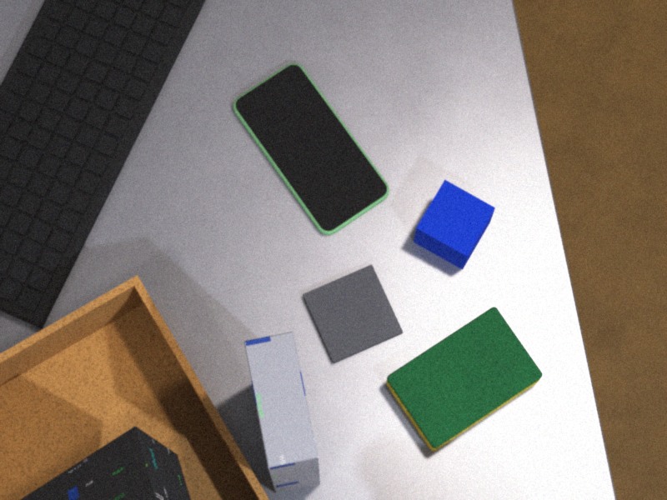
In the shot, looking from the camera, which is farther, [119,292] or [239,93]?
[239,93]

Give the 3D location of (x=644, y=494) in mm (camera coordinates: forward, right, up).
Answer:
(2151, 391, -307)

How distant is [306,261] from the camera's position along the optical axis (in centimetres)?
149.9

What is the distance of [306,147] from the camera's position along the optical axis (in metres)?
1.52

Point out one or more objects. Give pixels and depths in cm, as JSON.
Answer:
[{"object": "phone", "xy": [311, 148], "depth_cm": 151.5}, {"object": "cube", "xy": [453, 224], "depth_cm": 145.6}]

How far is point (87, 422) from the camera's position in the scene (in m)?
1.46

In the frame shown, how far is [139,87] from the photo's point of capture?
1.52 metres

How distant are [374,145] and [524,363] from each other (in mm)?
239

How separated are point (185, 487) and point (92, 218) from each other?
281mm

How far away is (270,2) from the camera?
1557 mm

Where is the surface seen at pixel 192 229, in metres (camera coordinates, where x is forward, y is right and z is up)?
(1.506, -0.124, 0.018)

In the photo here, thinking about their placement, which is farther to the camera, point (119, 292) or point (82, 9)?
point (82, 9)

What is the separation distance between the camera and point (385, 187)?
4.943 ft

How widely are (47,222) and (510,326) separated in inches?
16.21

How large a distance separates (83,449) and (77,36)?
369mm

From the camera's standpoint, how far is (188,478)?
4.759ft

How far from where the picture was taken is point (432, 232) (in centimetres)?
145.4
